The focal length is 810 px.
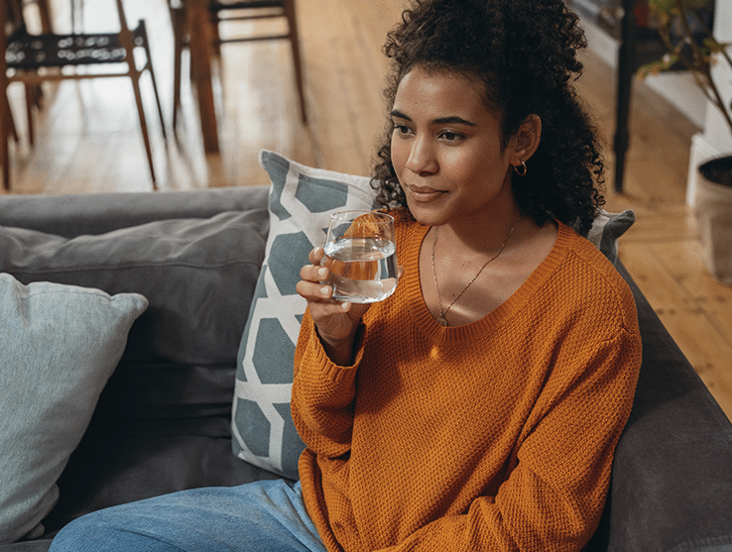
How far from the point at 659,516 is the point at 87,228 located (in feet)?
3.77

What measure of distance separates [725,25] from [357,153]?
150 centimetres

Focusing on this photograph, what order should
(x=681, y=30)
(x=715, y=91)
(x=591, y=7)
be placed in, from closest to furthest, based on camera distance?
(x=715, y=91) → (x=681, y=30) → (x=591, y=7)

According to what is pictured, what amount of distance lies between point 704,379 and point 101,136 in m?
2.86

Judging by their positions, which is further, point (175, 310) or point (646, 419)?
point (175, 310)

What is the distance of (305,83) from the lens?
4373 mm

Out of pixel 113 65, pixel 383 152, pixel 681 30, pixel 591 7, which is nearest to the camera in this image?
pixel 383 152

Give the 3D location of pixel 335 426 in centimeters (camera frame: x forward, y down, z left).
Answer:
(111, 21, 4)

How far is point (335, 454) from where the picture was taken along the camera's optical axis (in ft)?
3.78

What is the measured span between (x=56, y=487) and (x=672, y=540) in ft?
3.03

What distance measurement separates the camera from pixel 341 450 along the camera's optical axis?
114 cm

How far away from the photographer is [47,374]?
123 centimetres

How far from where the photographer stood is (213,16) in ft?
12.6

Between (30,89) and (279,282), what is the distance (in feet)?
8.89

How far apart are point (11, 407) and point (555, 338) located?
802mm

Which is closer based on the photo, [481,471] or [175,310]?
[481,471]

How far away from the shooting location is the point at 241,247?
1.42 m

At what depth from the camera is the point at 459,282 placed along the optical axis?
43.5 inches

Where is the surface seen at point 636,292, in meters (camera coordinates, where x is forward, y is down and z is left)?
(1.34, 0.03, -0.45)

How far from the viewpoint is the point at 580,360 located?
3.16ft

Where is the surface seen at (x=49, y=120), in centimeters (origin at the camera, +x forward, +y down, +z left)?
(397, -76, 156)

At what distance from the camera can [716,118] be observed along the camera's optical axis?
276 centimetres

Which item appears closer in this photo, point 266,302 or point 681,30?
point 266,302
